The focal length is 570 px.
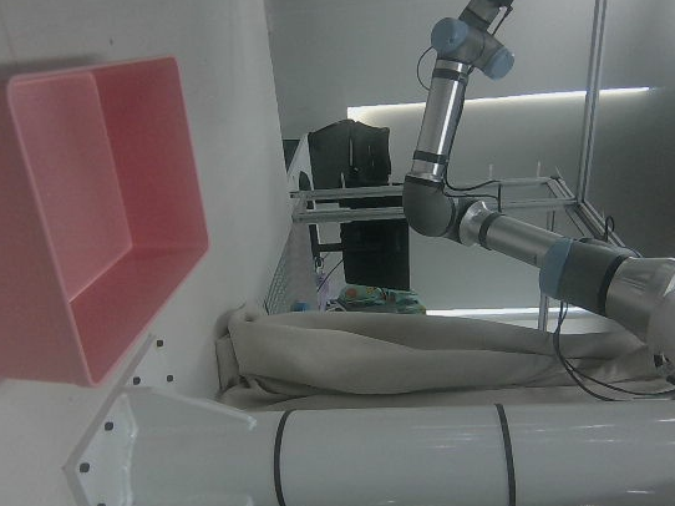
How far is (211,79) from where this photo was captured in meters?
1.112

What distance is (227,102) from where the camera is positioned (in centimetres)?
122.0

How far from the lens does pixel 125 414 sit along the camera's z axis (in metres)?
0.680

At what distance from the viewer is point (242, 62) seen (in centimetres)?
135.1

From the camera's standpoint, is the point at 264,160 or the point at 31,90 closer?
the point at 31,90

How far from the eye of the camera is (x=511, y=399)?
103.8 cm

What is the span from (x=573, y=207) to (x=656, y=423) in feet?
4.106

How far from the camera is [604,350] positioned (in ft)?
3.550

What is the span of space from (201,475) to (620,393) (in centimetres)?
73.1

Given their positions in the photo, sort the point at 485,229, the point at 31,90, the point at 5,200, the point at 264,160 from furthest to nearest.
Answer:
the point at 264,160
the point at 485,229
the point at 31,90
the point at 5,200

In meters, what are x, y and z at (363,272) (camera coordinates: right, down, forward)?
(0.123, 0.093, 2.752)

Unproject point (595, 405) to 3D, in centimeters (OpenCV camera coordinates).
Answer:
(30.6, 18.1, 67.2)

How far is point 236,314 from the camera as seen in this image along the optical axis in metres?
1.106

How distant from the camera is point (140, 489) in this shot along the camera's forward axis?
0.672 meters

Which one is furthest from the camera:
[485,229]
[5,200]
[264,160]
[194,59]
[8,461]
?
[264,160]

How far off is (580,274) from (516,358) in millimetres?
201

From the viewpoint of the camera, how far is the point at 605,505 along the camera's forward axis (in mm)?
622

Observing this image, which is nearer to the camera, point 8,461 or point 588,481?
point 8,461

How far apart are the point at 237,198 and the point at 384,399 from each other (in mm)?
532

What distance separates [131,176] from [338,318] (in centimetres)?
53.6

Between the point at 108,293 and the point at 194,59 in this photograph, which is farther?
the point at 194,59

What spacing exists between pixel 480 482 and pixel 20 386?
475 mm

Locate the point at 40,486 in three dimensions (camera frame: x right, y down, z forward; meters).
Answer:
(-0.278, 0.219, 0.539)
